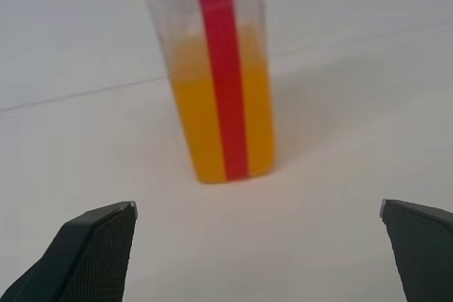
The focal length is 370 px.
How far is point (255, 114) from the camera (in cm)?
16.7
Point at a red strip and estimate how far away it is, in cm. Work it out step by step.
Pixel: (220, 33)
Endpoints: (211, 68), (240, 63)
Size in the image = sqrt((240 - 211)^2 + (68 - 63)^2) = 29 px
Real size ≈ 1.2 cm
Depth = focal length * real size / size in the image = 370 * 1.2 / 29 = 15.3 cm
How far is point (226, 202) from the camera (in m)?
0.18
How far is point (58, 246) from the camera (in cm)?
7.0
